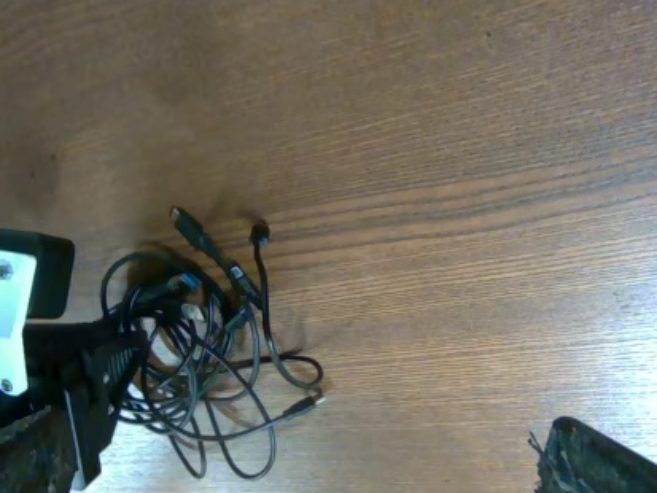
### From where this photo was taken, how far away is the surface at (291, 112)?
292 millimeters

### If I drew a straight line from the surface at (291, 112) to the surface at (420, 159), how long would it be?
77 millimeters

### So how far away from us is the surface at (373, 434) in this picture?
336 millimeters

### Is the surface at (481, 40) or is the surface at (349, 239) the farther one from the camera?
the surface at (349, 239)

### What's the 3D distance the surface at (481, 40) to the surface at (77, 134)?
254 millimeters

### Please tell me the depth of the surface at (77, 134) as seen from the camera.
334 millimeters

